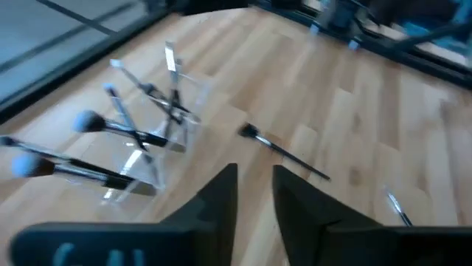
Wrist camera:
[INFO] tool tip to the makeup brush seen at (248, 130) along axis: 10.4 inches
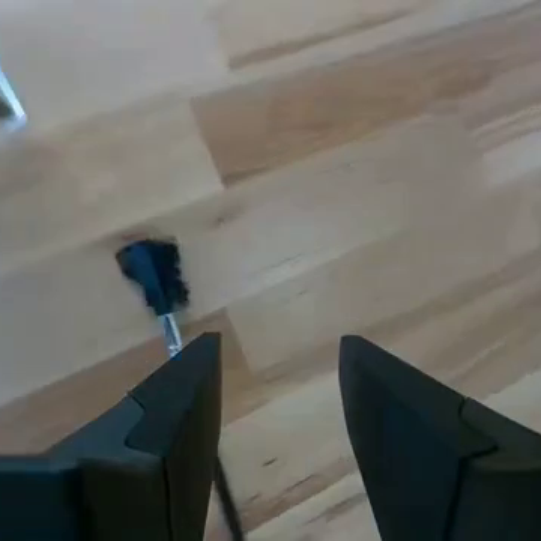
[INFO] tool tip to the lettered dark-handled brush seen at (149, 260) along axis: 3.1 inches
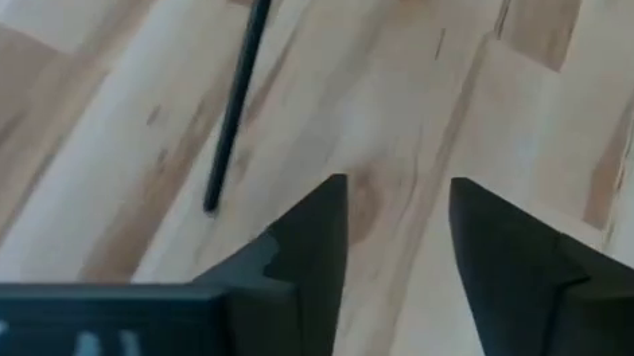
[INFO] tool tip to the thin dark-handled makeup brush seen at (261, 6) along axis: 3.7 inches
